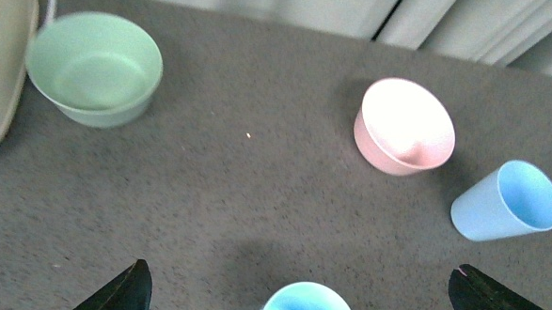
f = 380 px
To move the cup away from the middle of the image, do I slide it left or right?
right
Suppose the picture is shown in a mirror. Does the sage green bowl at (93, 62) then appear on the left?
no
